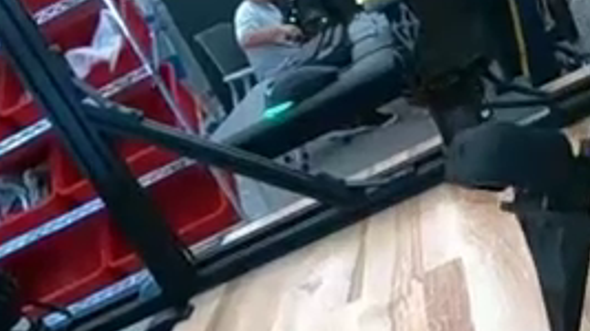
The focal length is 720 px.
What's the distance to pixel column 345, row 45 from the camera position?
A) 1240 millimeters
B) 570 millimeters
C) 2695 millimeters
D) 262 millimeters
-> A
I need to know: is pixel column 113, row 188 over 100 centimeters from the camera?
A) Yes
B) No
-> B
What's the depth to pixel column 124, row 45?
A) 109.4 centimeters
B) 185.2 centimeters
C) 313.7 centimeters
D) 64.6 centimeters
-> C
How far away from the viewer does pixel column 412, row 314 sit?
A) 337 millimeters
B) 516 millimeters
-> B
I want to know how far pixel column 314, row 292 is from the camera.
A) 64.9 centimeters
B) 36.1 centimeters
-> A
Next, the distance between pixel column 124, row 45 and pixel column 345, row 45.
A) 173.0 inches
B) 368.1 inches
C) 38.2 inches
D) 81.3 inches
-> D
